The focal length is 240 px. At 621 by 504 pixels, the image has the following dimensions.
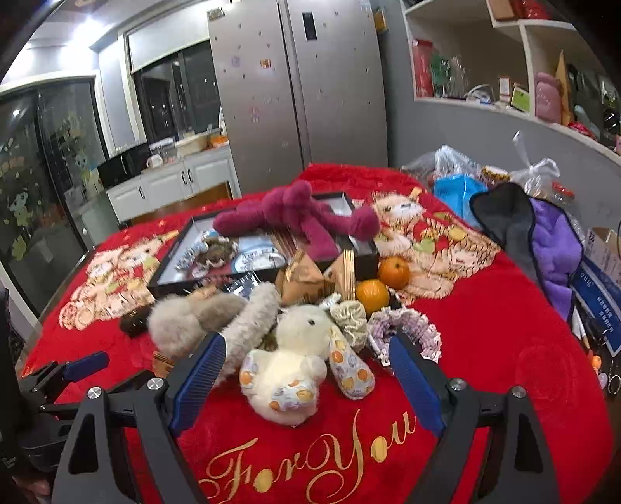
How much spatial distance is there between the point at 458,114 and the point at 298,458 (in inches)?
39.79

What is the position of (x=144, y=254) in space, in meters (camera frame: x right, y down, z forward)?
(-0.344, -0.029, 0.426)

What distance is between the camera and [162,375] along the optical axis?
0.568 ft

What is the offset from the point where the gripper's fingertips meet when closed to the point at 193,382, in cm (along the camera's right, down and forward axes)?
(-4.4, 0.7, -5.4)

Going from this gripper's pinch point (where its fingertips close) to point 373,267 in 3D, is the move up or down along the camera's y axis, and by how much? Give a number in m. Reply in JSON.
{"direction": "up", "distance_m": 0.037}

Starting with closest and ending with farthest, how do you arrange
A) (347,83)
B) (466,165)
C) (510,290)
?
(510,290), (466,165), (347,83)

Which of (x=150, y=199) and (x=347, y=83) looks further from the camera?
(x=150, y=199)

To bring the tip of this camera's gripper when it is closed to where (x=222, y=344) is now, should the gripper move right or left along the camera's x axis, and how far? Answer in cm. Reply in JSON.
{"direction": "left", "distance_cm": 4.2}

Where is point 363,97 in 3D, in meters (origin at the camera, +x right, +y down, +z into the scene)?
(0.306, -0.907, 1.009)

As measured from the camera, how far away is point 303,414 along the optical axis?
0.143m

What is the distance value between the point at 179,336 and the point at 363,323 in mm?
154

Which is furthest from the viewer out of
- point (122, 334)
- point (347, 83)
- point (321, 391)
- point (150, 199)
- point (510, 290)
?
point (150, 199)

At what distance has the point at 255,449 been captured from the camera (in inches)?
5.73

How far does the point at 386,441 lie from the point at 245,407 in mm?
121

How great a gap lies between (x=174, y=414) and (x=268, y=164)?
133.6 cm

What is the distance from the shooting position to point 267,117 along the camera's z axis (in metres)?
1.058

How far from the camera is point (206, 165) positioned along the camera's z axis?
5.044ft

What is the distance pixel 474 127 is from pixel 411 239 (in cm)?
62.5

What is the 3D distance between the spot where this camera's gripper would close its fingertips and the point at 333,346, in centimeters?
6.1

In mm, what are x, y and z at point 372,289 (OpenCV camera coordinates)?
(65, 20, 225)

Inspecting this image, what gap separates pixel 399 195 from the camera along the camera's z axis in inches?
17.09

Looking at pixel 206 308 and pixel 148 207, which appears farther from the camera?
pixel 148 207

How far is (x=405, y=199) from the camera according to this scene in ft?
1.350

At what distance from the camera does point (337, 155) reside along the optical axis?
1.213 m

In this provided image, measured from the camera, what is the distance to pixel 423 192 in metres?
0.441

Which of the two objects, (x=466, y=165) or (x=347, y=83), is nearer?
(x=466, y=165)

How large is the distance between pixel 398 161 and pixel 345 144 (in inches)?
12.66
